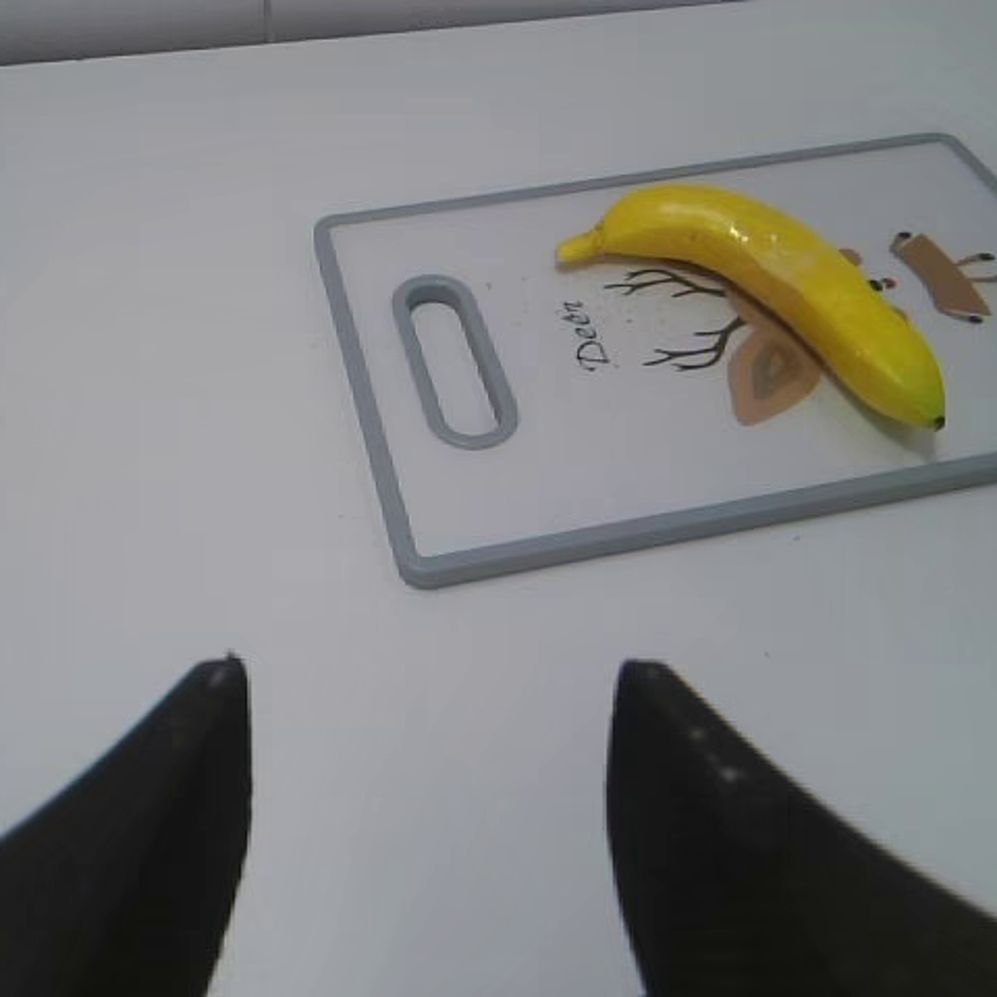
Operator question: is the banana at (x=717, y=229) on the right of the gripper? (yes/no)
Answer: yes
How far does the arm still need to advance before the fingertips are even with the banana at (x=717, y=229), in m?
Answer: 0.384 m
